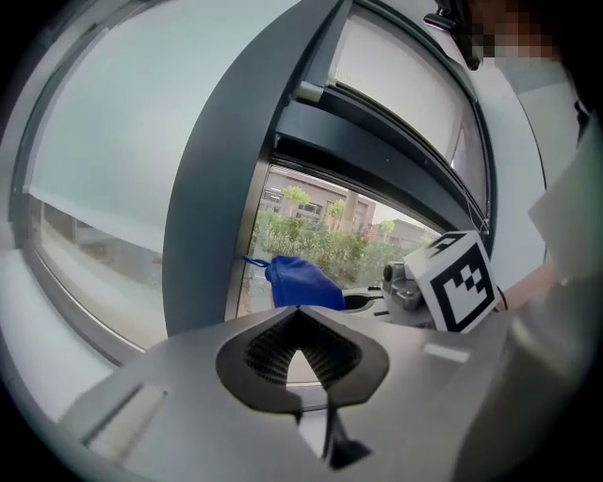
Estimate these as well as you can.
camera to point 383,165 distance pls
19.3 cm.
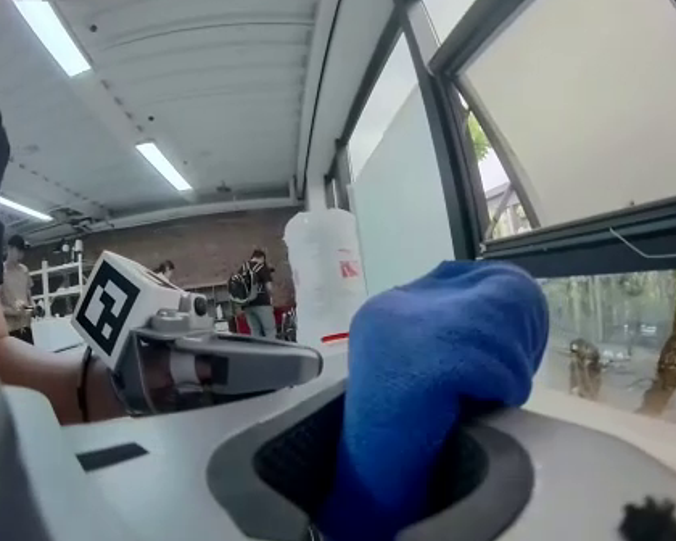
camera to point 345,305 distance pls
84.6 cm.
